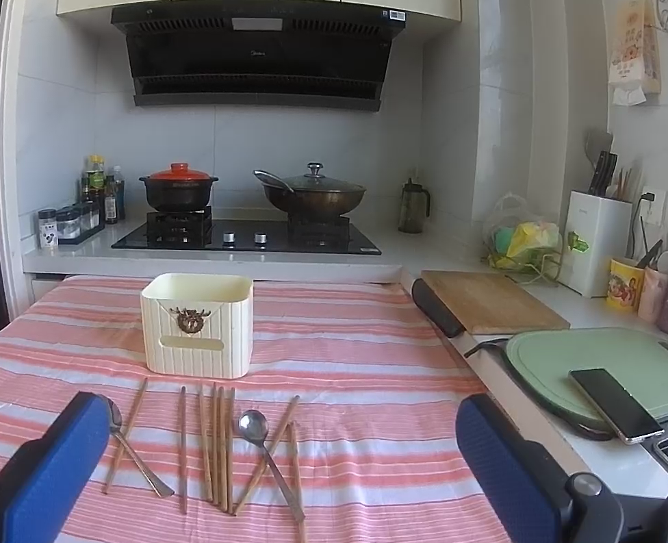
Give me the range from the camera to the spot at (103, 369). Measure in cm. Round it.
58 cm.
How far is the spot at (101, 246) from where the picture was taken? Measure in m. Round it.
1.06 m.
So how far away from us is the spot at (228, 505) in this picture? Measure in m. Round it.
0.37 m.
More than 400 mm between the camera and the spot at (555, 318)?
Yes.
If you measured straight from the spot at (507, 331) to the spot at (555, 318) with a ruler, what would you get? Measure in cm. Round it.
14 cm.
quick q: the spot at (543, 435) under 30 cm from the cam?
No.
